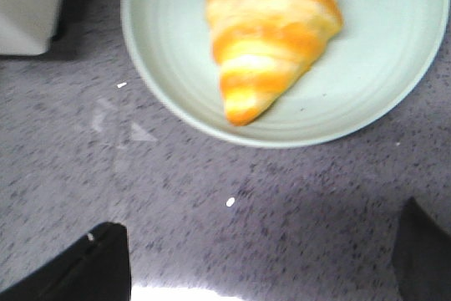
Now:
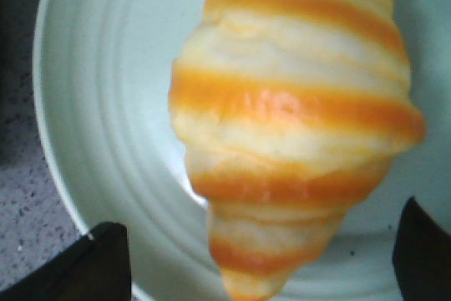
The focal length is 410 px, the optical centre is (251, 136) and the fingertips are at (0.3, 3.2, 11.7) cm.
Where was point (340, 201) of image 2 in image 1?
[298, 49]
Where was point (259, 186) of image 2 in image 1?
[257, 29]
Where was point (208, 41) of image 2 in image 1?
out of view
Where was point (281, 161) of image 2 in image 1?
[270, 14]
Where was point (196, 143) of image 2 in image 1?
[222, 14]
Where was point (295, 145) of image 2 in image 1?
[277, 3]
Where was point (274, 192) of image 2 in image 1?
[264, 33]
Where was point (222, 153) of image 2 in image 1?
[238, 14]
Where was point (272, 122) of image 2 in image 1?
out of view
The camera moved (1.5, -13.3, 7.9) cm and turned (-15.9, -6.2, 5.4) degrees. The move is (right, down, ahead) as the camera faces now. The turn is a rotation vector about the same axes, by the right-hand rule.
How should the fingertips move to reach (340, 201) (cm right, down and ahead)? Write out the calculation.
Same point in image 1: (298, 49)
Lens distortion: small
Without the rotation = (298, 49) rotated by (15.9, 6.2, -5.4) degrees = (336, -91)
Shift in y = -91 − 201 = -292 px
Pixels from centre = -91 − 136 = -227 px
Depth = (focal length × move down − pixels from centre × move ahead) ÷ shift = (410 × (-13.3) − (-227) × 7.9) ÷ (-292) = (-5453 − (-1793.3)) ÷ (-292) = -3659.7 ÷ (-292) = 12.5 cm
Right of the camera = (x − centre x) × depth ÷ focal length = (340 − 251) × 12.5 ÷ 410 = 2.7 cm
Down from the camera = (y − centre y) × depth ÷ focal length = (201 − 136) × 12.5 ÷ 410 = 2.0 cm
From the fingertips = (right, down, depth) − fingertips = (2.7, 2.0, 12.5) − (0.3, 3.2, 11.7) = (2.4, -1.2, 0.8) cm
Between the fingers? maybe
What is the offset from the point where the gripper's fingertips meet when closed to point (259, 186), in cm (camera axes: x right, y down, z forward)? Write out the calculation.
Same point in image 1: (257, 29)
Lens distortion: small
Without the rotation = (257, 29) rotated by (15.9, 6.2, -5.4) degrees = (288, -109)
Shift in y = -109 − 186 = -295 px
Pixels from centre = -109 − 136 = -245 px
Depth = (focal length × move down − pixels from centre × move ahead) ÷ shift = (410 × (-13.3) − (-245) × 7.9) ÷ (-295) = (-5453 − (-1935.5)) ÷ (-295) = -3517.5 ÷ (-295) = 11.9 cm
Right of the camera = (x − centre x) × depth ÷ focal length = (259 − 251) × 11.9 ÷ 410 = 0.2 cm
Down from the camera = (y − centre y) × depth ÷ focal length = (186 − 136) × 11.9 ÷ 410 = 1.5 cm
From the fingertips = (right, down, depth) − fingertips = (0.2, 1.5, 11.9) − (0.3, 3.2, 11.7) = (-0.1, -1.7, 0.2) cm
Between the fingers? maybe
